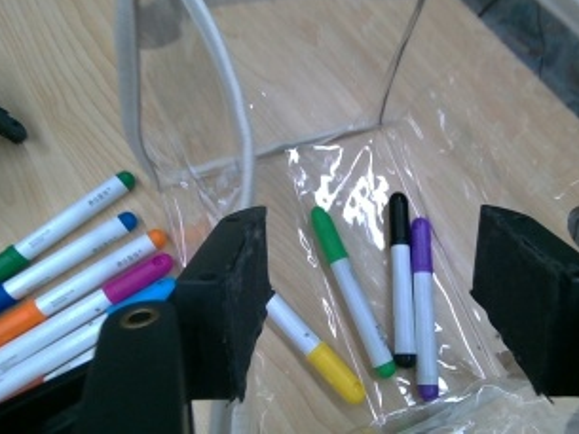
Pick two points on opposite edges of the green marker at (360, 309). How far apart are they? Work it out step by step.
Actual span ≈ 13.3 cm
Endpoints: (317, 207), (389, 375)
Span in pixels = sqrt((389 - 317)^2 + (375 - 207)^2) = 183 px
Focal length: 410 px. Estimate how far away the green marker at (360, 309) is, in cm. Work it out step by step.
Depth = focal length * actual span / span in pixels = 410 * 13.3 / 183 = 29.8 cm
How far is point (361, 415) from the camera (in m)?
0.282
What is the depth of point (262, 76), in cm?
38.1
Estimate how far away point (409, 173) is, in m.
0.363
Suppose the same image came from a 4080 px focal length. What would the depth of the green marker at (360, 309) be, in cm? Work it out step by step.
Depth = focal length * actual span / span in pixels = 4080 * 13.3 / 183 = 296.5 cm
